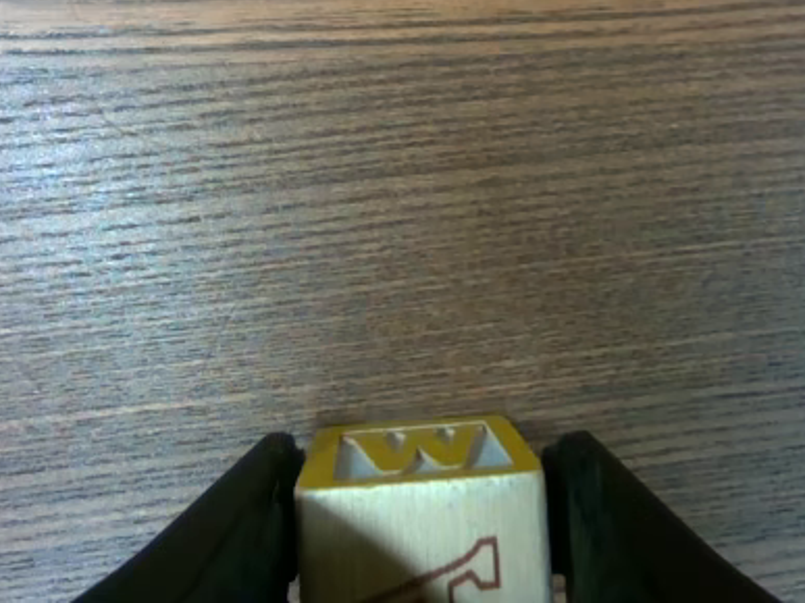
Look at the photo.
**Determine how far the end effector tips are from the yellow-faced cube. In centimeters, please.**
1.7 cm

